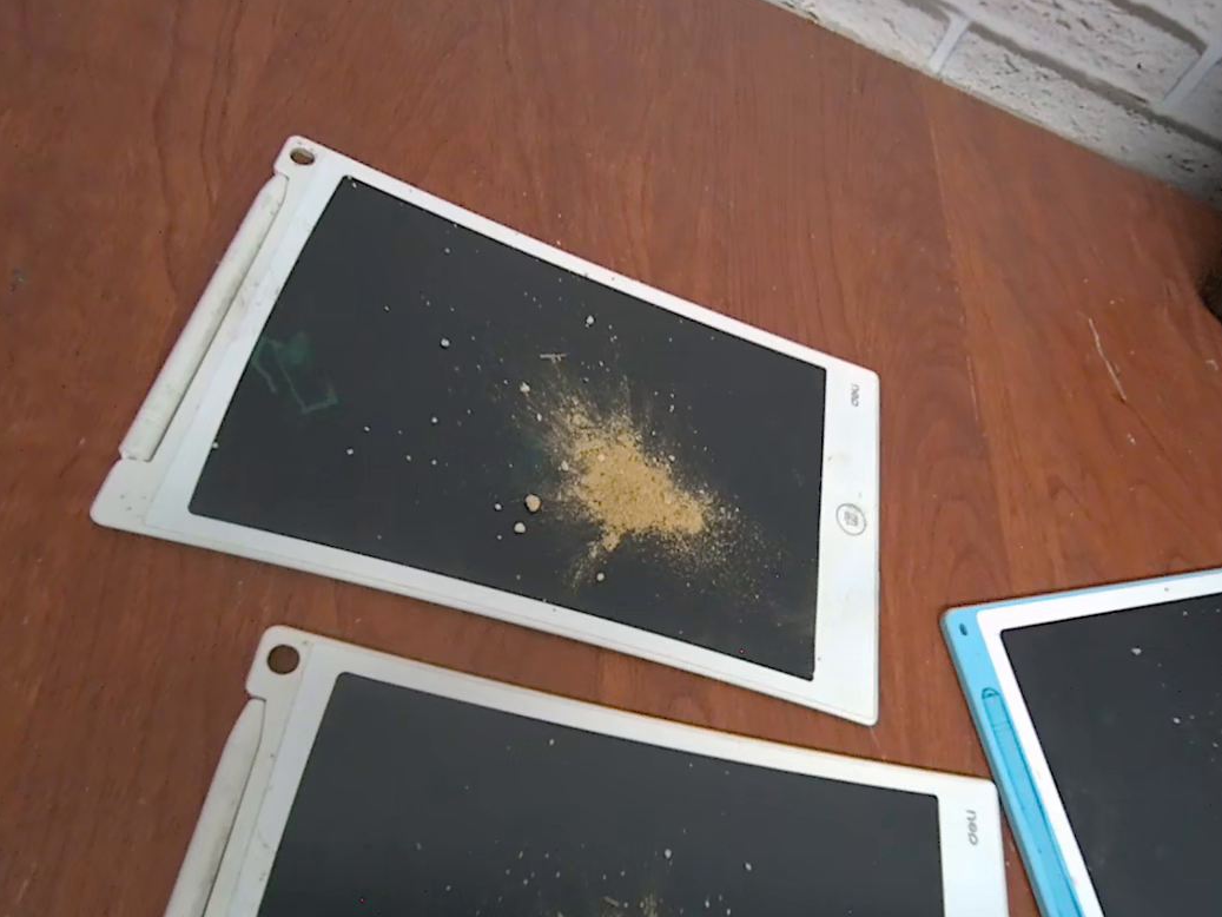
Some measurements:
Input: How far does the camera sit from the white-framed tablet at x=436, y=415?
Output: 27.1 centimeters.
